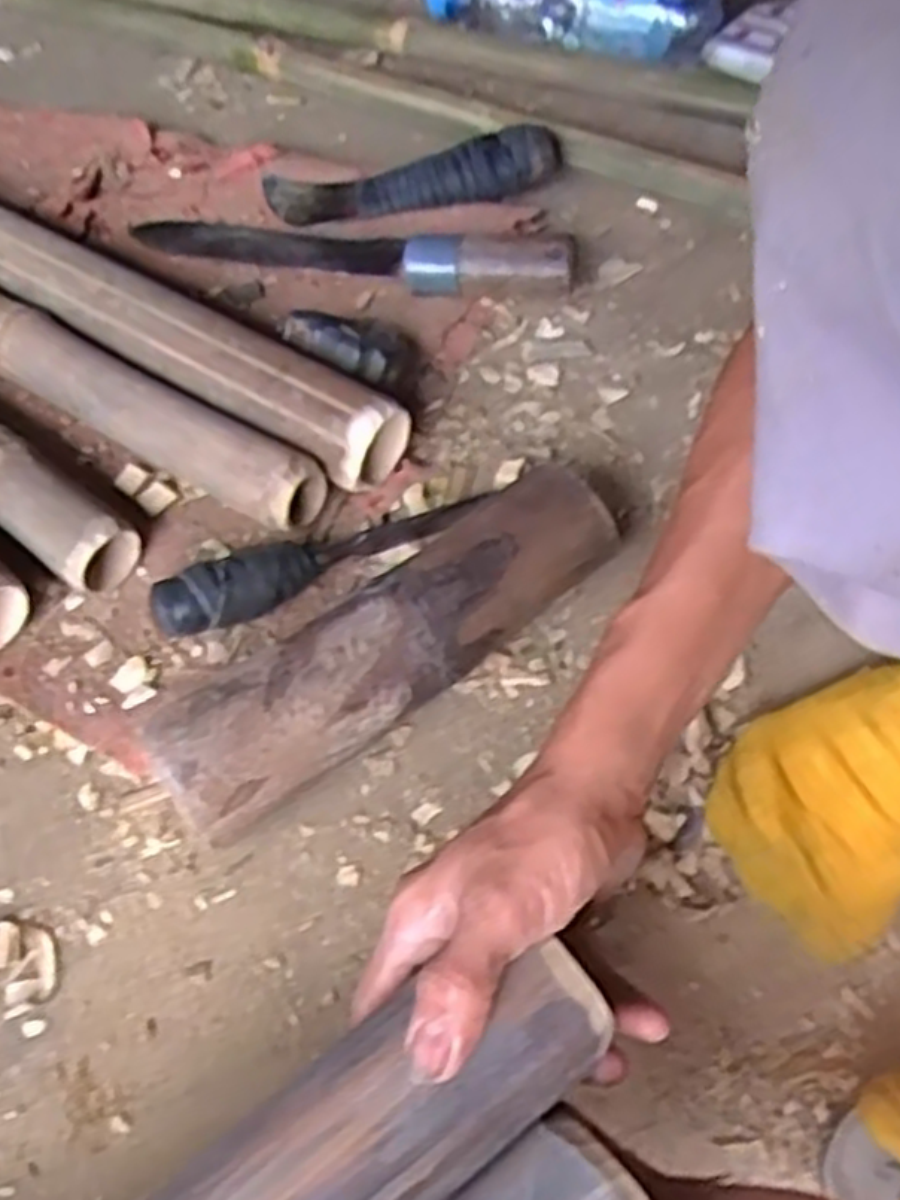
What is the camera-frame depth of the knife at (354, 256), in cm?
73.8
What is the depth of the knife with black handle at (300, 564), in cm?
58.9
